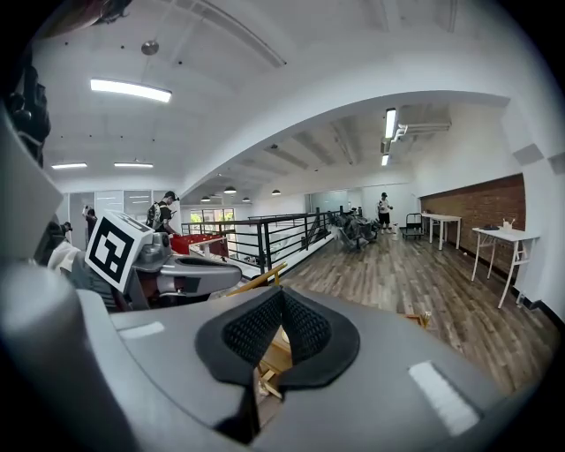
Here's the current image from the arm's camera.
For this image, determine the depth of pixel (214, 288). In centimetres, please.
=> approx. 14.9 centimetres
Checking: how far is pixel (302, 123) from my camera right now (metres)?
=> approx. 1.361 metres
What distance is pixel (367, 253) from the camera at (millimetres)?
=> approx. 2784 millimetres
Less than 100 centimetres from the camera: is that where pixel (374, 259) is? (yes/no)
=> no
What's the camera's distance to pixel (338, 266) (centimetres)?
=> approx. 238.8 centimetres
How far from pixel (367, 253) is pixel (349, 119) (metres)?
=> approx. 3.431 metres
